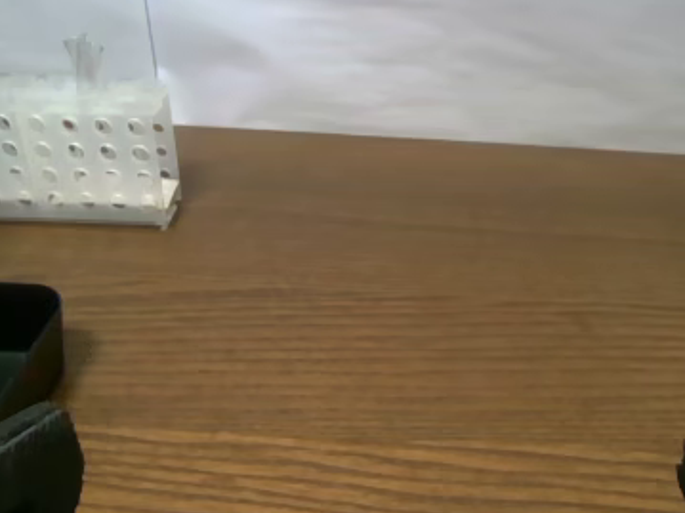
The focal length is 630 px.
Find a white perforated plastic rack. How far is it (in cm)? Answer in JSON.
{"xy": [35, 149], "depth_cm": 43.5}
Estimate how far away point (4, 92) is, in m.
0.43
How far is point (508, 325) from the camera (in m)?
0.39
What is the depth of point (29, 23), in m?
0.57
